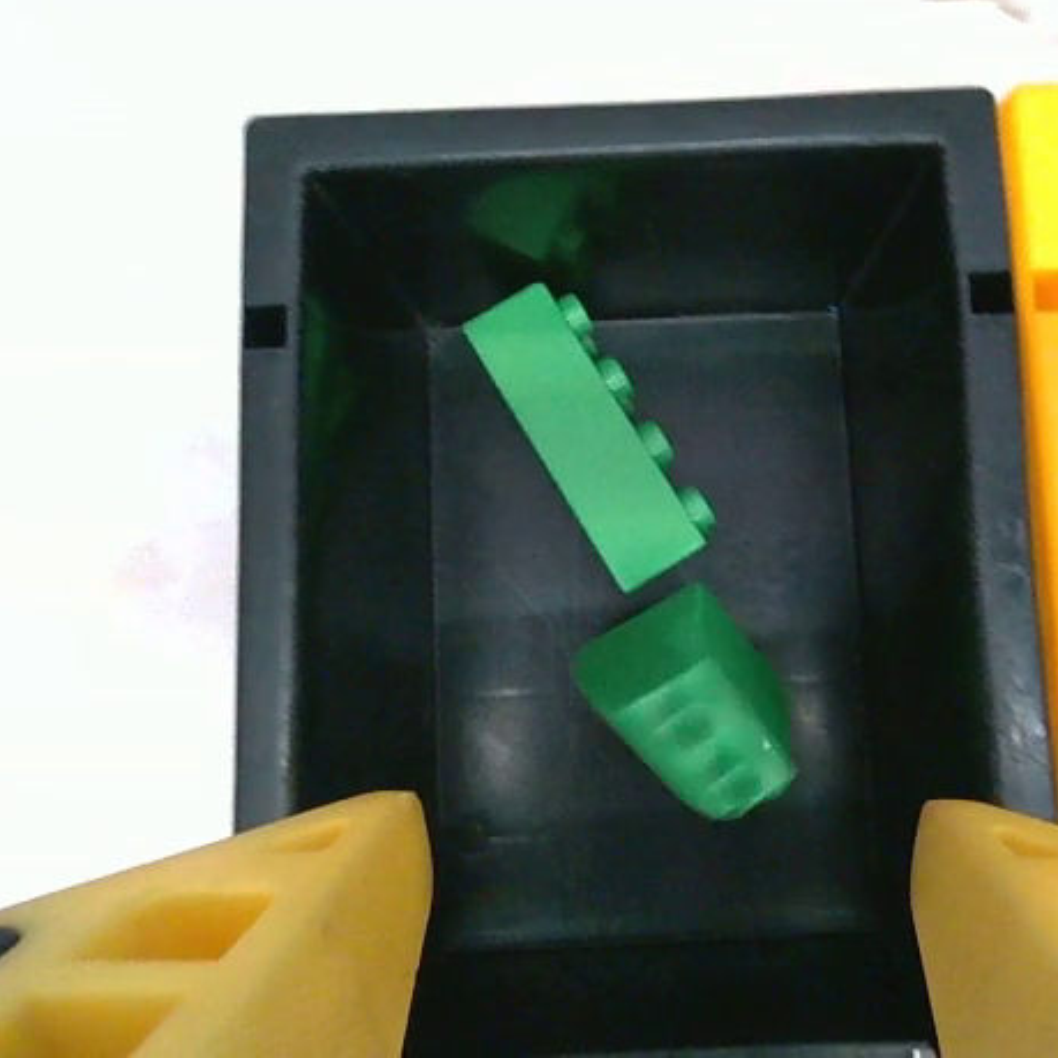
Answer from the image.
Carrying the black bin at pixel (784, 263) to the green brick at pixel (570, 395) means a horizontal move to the left in the frame.
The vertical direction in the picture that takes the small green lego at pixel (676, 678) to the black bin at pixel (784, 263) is up.
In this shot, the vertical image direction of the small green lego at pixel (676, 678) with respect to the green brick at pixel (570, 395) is down.
